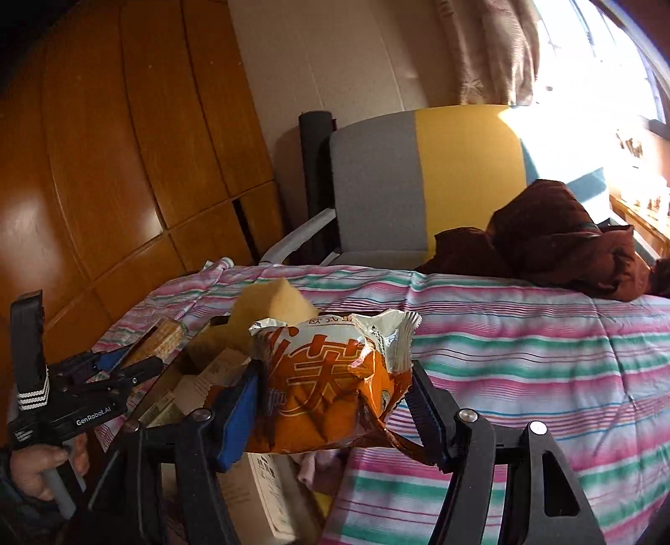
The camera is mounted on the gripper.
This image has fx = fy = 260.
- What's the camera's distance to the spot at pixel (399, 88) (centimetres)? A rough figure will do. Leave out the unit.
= 86
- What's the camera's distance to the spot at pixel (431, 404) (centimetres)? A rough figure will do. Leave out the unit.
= 9
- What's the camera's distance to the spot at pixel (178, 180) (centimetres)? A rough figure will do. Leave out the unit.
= 87
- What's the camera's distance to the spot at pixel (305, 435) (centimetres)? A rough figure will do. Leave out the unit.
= 9
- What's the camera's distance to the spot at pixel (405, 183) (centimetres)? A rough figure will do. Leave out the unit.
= 86
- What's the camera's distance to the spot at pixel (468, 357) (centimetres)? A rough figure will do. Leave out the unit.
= 26
